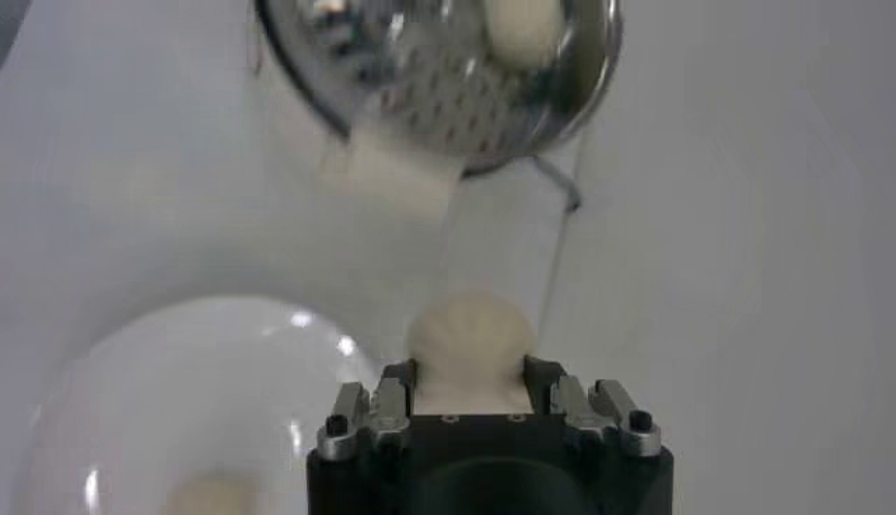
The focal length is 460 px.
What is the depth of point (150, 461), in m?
0.41
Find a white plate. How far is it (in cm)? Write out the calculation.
Position in the image: (200, 393)
Opposite edges: (196, 301), (196, 473)
Apparent span = 473 - 301 = 172 px
Actual span ≈ 16.3 cm
Depth = focal length × actual span / apparent span = 460 × 16.3 / 172 = 43.6 cm
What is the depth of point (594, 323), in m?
0.55
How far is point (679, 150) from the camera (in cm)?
53.9
